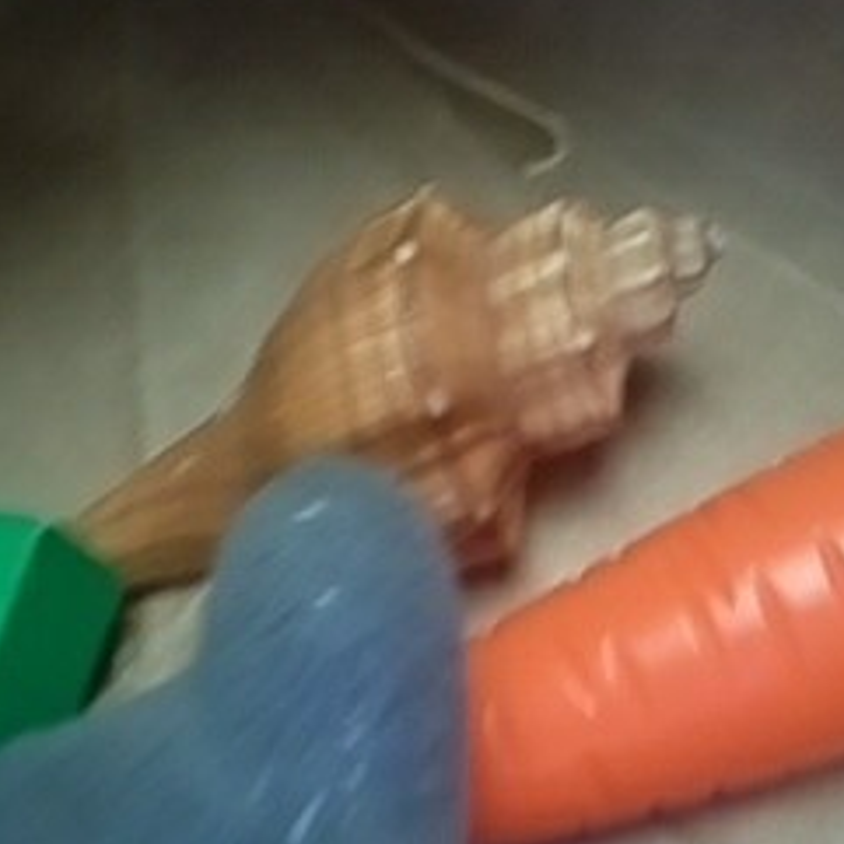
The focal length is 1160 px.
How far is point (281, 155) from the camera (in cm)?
14.2
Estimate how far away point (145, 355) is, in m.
0.137
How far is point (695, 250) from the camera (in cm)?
10.8
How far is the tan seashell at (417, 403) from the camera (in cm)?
11.3
